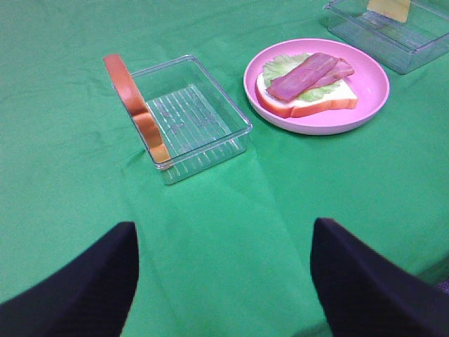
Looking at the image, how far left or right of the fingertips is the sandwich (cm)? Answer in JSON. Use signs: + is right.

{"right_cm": 12.1}

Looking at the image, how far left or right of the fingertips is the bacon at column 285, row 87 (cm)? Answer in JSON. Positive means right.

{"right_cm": 9.7}

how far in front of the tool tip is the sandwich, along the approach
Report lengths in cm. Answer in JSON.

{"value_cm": 39.9}

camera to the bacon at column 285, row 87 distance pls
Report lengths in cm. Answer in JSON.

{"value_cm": 50.2}

